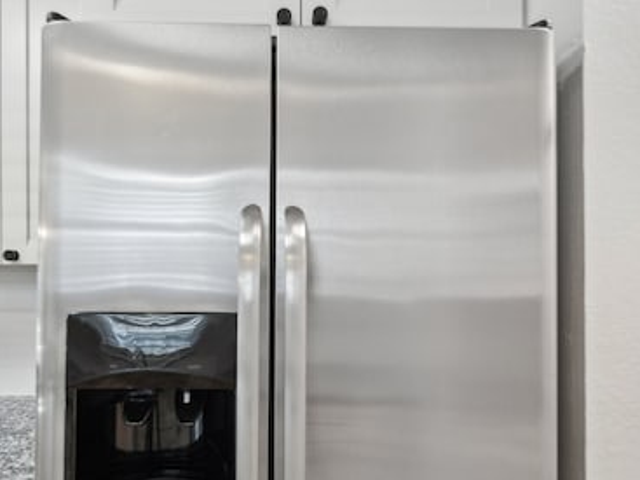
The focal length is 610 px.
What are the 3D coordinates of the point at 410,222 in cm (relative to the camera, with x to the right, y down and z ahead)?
(16, -3, 108)

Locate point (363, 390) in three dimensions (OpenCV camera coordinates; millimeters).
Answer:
(75, 264, 1055)

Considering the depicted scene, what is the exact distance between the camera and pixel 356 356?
1.06m

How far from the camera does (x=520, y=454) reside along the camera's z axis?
1055 mm

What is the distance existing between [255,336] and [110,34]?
593mm

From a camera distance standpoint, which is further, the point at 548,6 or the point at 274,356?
the point at 548,6

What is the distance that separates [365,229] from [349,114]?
0.21m

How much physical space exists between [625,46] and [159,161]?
85 centimetres

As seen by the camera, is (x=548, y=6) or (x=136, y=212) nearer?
(x=136, y=212)

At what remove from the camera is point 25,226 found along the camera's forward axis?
1.69m

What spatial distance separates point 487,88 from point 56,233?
0.80 meters

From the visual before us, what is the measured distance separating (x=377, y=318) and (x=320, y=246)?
162mm

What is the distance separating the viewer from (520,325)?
3.53 ft

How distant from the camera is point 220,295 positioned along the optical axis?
1054mm

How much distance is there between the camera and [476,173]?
109cm

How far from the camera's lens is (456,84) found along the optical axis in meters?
1.11

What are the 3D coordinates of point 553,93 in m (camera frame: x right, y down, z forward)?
(0.41, -0.26, 1.11)

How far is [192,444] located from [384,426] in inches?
14.4

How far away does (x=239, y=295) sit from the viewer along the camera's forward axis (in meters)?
1.04

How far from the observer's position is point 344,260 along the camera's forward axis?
3.53 feet
